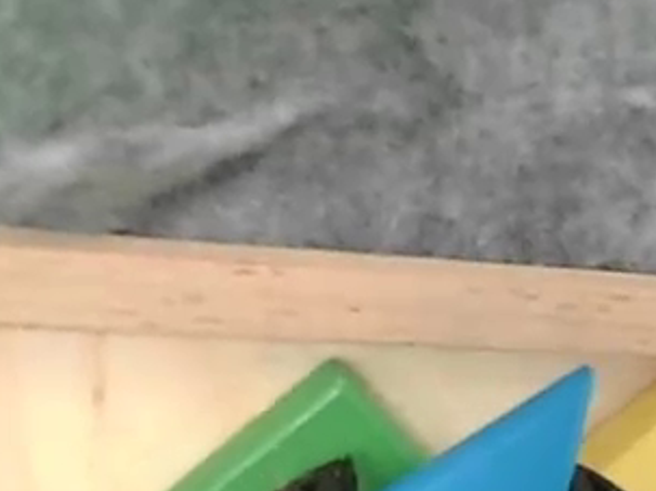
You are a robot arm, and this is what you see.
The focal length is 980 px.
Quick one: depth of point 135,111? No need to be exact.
0.13 m.

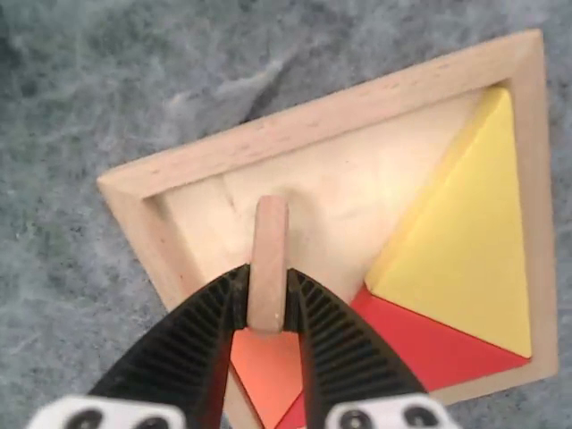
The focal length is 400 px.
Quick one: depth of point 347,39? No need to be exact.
0.11 m.

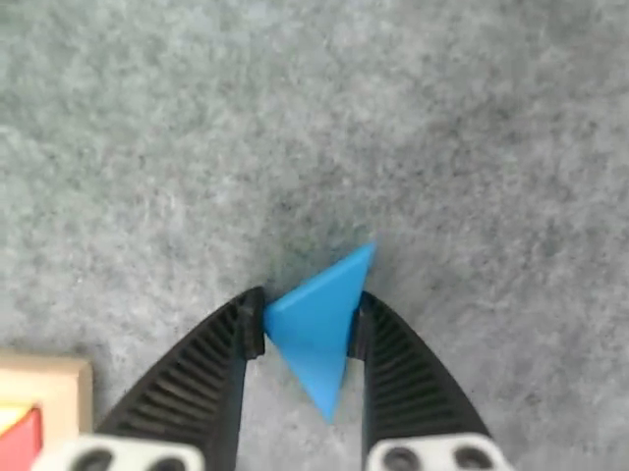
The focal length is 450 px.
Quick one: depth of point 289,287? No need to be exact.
0.12 m.

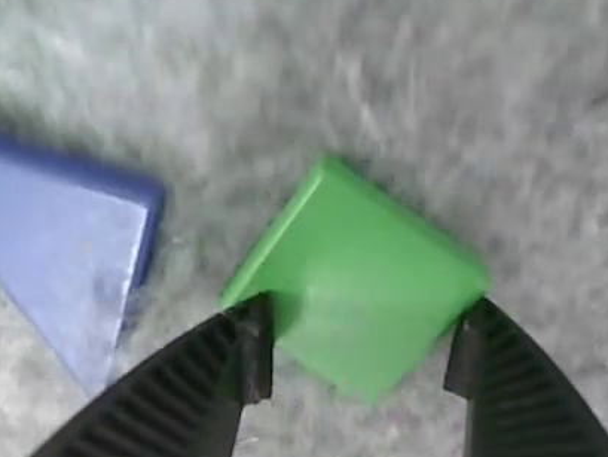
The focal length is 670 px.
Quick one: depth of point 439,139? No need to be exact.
0.11 m.

